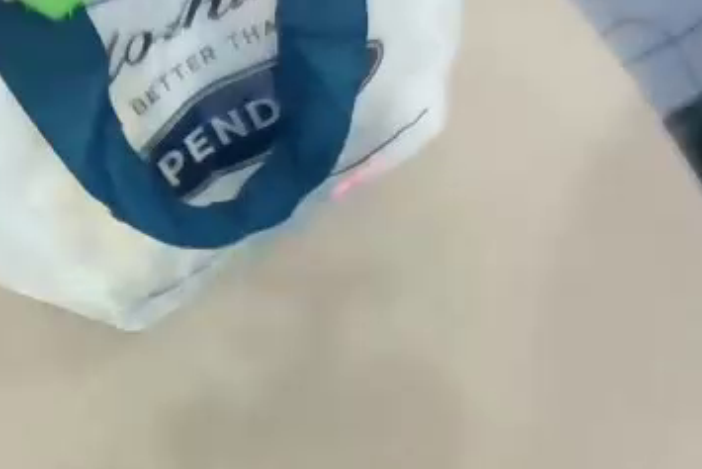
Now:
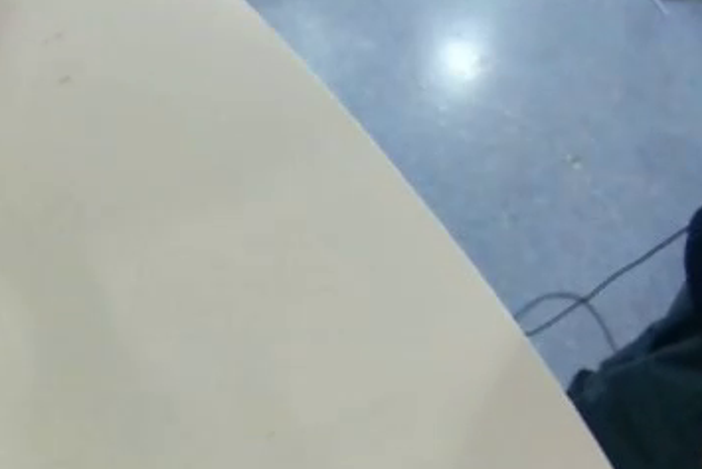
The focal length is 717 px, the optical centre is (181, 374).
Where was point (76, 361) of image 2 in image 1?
hidden
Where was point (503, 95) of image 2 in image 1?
out of view
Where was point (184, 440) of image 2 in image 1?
[287, 227]
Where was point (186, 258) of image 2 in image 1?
hidden
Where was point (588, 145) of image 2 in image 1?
out of view
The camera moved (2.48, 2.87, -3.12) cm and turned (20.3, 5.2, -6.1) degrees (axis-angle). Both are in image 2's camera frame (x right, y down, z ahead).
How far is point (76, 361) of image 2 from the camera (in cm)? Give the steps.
Match in image 1: hidden, so can't triangulate
Estimated depth ≈ 50.5 cm
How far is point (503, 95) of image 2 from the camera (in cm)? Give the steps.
Match in image 1: out of view, so can't triangulate
Estimated depth ≈ 174.7 cm
